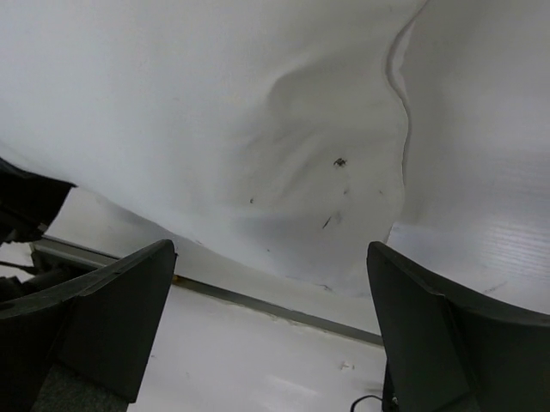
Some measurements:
Question: Is pixel x=278, y=297 more than 890 millimeters from where the picture was taken? (Y/N)
Answer: N

Question: Give me the depth of pixel x=424, y=206. Answer in a sentence.
Answer: Its depth is about 285 millimeters.

Question: Say the depth of pixel x=260, y=362. Answer in a sentence.
Answer: It's roughly 429 millimeters from the lens.

Question: Identify whichever of pixel x=146, y=270 and pixel x=479, y=149 lies farther from the camera. Answer in a sentence.
Answer: Pixel x=479, y=149 is deeper.

